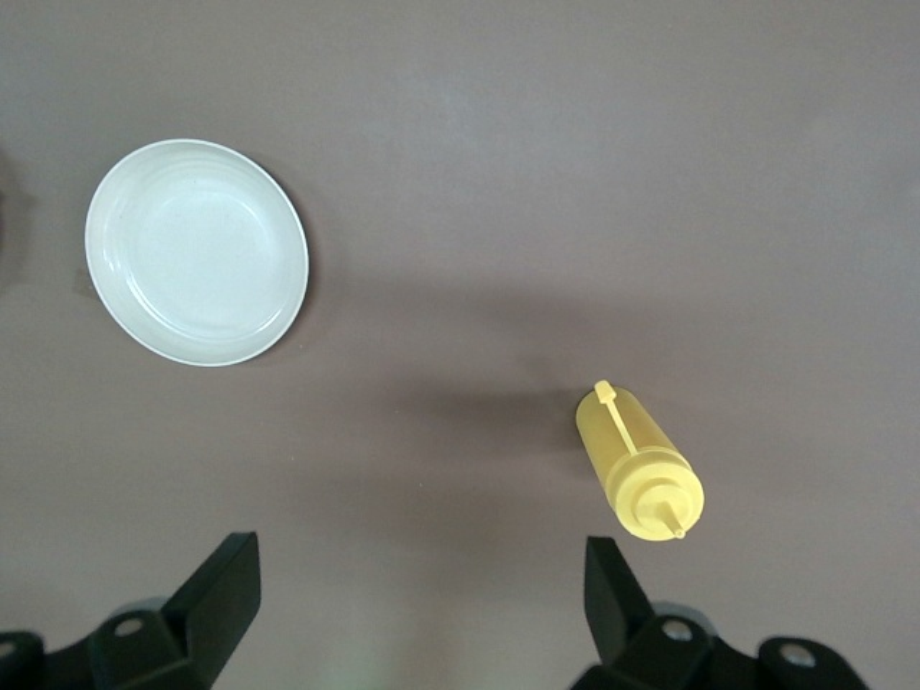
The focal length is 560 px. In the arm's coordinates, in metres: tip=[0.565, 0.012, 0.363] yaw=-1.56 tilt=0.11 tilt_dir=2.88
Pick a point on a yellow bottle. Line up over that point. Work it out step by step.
Yellow bottle: pixel (653, 489)
Spot straight below the gripper: (459, 324)
Error right in the picture ≈ 0.135 m
Error up in the picture ≈ -0.084 m
Picture right, in the arm's axes = (cos(yaw), sin(yaw)) = (cos(-1.56), sin(-1.56)) = (0.011, -1.000)
Picture up, in the arm's axes = (-sin(yaw), cos(yaw)) = (1.000, 0.011)
Move = error right × picture right + error up × picture up = 0.135 × (0.011, -1.000) + (-0.084) × (1.000, 0.011) = (-0.083, -0.136) m
Goal = tip + move = (0.565, 0.012) + (-0.083, -0.136) = (0.482, -0.124) m
Distance to move = √((-0.083)² + (-0.136)²) = 0.159 m
Lined up already (within 0.02 m)? 0.159 ≥ 0.02, so no
